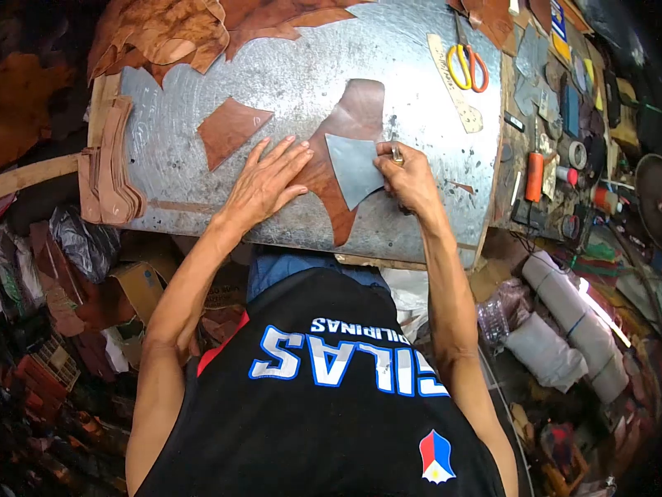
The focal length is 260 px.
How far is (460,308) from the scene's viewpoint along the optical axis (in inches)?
13.30

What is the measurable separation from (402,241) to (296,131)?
0.267m

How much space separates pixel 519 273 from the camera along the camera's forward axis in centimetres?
158.2

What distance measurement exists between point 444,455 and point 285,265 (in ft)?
1.471

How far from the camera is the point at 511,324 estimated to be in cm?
138.3

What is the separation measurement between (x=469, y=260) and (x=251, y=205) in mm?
433

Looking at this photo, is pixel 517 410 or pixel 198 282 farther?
pixel 517 410

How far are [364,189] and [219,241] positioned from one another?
24.0 cm

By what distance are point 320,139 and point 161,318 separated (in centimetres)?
36.1

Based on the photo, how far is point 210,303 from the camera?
3.715ft

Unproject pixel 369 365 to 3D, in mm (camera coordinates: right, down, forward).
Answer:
(43, 125, 252)

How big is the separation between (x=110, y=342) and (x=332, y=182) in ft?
5.239

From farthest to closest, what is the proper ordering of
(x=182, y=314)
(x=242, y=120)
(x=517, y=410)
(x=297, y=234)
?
(x=517, y=410) > (x=297, y=234) > (x=242, y=120) > (x=182, y=314)

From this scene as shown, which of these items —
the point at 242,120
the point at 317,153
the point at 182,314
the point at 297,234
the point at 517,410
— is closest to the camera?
the point at 182,314

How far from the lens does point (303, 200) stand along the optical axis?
0.419 meters

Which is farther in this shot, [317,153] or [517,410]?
[517,410]

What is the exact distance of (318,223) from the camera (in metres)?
0.434

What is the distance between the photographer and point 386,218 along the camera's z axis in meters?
0.443

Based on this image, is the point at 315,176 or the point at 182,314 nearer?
the point at 182,314

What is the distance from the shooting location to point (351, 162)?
387 mm

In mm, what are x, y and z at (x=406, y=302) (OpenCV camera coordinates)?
(291, 204, 933)

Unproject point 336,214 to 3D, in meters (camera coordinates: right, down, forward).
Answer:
(0.010, -0.058, 0.430)

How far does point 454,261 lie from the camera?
33.0cm
